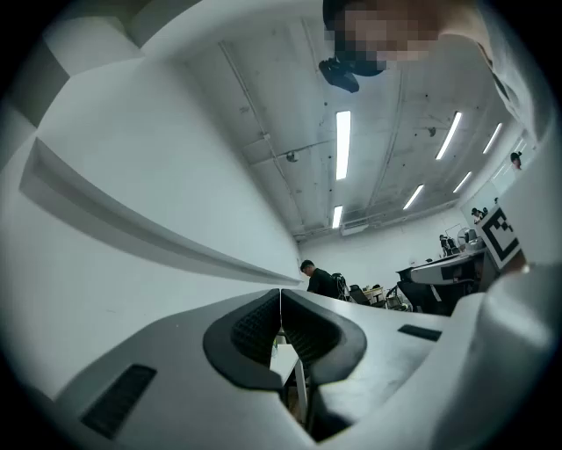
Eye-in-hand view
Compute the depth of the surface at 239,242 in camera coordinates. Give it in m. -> 1.26 m.
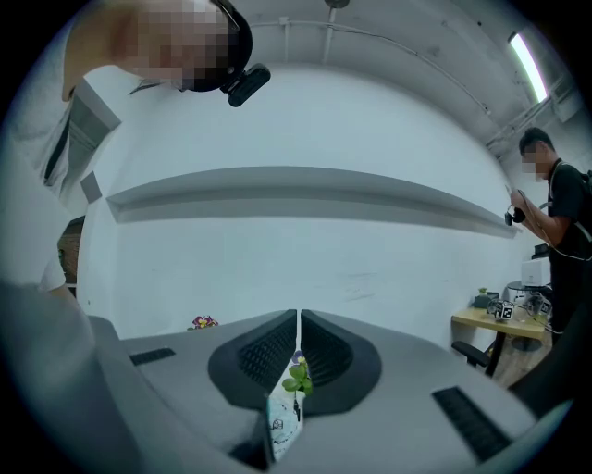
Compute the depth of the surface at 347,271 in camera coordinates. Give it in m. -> 0.60 m.
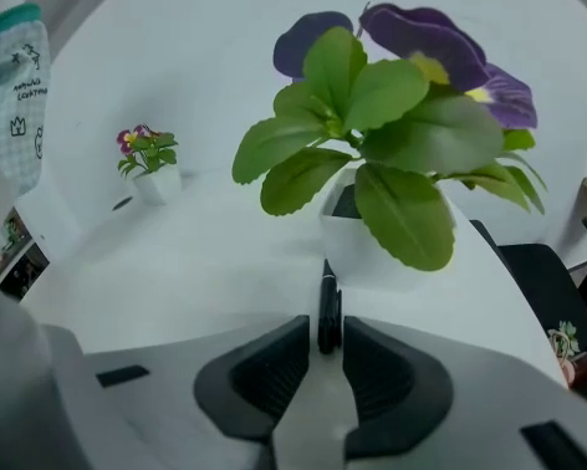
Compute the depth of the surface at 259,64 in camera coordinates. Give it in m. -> 0.28 m.
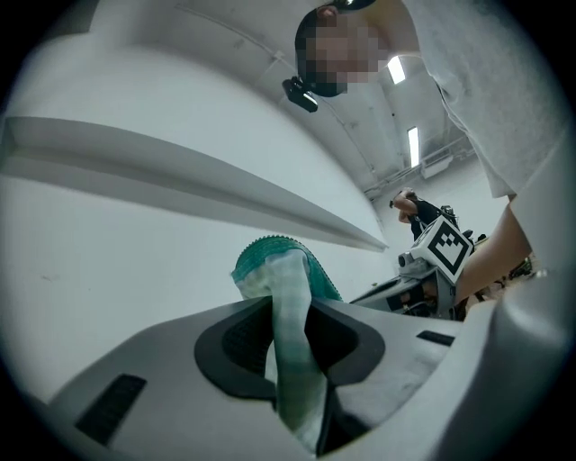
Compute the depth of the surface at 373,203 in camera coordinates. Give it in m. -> 4.06 m.
